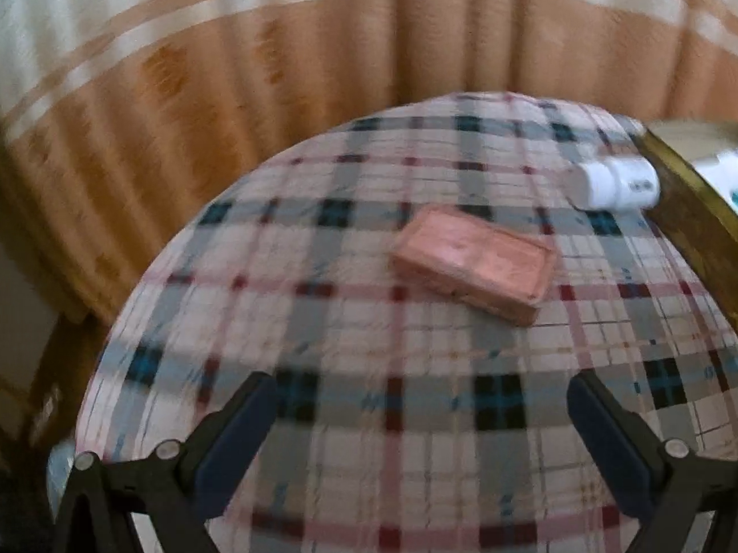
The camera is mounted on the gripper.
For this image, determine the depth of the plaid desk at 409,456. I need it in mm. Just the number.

116

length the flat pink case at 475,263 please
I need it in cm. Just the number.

7.3

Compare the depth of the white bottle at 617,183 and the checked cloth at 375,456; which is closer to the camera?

checked cloth

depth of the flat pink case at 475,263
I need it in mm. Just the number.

154

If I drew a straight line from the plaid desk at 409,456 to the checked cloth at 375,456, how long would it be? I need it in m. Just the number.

0.013

